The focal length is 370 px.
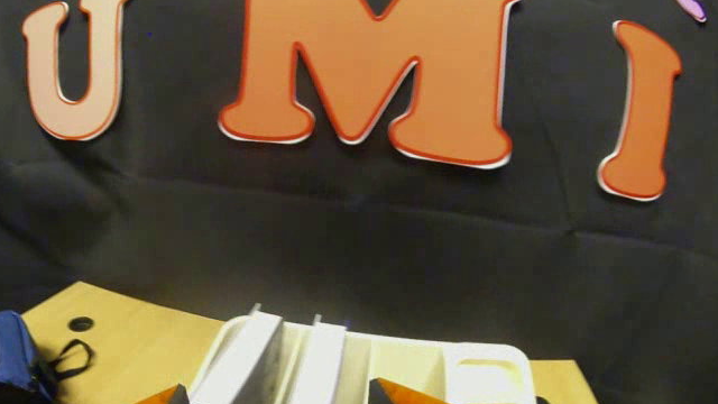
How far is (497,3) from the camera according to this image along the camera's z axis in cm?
33.6

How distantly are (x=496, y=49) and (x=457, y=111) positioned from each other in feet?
0.328

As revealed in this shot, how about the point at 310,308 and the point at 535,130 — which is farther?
the point at 310,308

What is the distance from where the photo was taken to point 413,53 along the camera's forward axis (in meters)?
0.365

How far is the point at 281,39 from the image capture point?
14.38 inches

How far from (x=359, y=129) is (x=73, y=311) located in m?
0.649

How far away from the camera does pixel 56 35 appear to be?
34.7 centimetres

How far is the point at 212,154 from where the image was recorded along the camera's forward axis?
1.404 feet

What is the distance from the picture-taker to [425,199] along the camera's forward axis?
436 mm

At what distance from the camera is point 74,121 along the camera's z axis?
40.3 centimetres

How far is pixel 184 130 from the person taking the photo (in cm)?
41.5

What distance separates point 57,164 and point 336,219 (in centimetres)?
46.8

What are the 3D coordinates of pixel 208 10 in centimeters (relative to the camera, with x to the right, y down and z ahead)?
(-16.4, -27.4, 35.6)

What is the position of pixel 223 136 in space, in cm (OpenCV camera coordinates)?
(-16.4, -9.5, 41.7)

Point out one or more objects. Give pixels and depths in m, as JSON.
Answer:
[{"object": "white bookshelf", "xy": [487, 366], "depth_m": 0.344}]

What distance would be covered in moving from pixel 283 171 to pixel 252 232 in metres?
0.115
